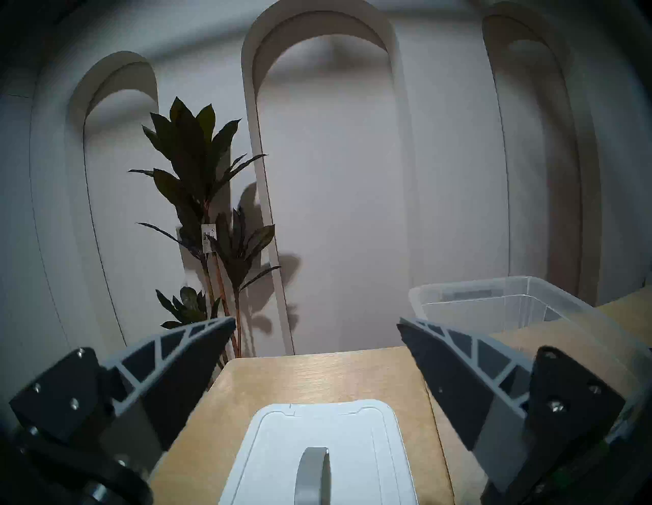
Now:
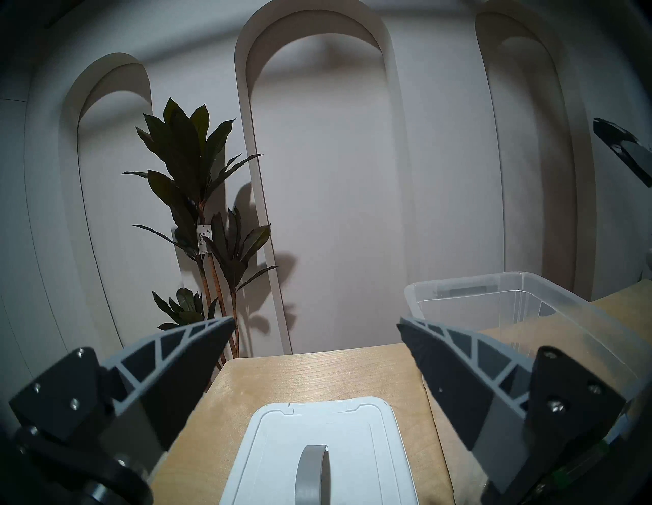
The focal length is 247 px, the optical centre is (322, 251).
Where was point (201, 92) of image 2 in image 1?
[208, 91]
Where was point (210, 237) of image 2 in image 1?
[214, 237]
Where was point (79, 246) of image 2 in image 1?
[84, 243]
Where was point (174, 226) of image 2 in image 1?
[179, 225]
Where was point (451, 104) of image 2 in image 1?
[457, 107]
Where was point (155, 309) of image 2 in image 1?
[159, 307]
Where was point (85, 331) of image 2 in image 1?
[89, 330]
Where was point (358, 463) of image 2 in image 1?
[359, 466]
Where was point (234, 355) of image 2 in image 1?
[237, 355]
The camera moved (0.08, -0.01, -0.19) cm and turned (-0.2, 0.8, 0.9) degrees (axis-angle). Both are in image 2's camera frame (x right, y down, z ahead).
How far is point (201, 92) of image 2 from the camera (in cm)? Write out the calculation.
Match in image 1: (208, 91)
Lens distortion: too large to triangulate
Estimated depth ≈ 115.2 cm
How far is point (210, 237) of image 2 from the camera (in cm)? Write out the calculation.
Match in image 1: (214, 237)
Lens distortion: small
With the camera's turn undone = (214, 237) rotated by (0.2, -0.8, -0.9) degrees = (210, 238)
Parallax in y = 238 - 237 = 1 px, too small to triangulate
Estimated depth ≈ 109.3 cm
